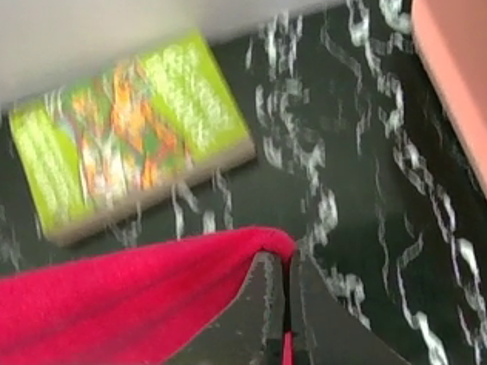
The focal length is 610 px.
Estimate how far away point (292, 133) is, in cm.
56.3
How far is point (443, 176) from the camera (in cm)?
53.7
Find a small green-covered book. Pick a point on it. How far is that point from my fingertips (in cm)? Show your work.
Where the fingertips would meet: pixel (287, 265), depth ≈ 14.9 cm
Small green-covered book: pixel (108, 142), depth ≈ 54.6 cm
Forward = object depth − fingertip depth = 54.6 − 14.9 = 39.7 cm
Right of the fingertips ≈ -16.6 cm
Down from the fingertips ≈ -5.9 cm
Straight-line distance = √(forward² + right² + down²) = √(39.7² + (-16.6)² + (-5.9)²) = 43.4 cm
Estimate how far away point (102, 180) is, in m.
0.533
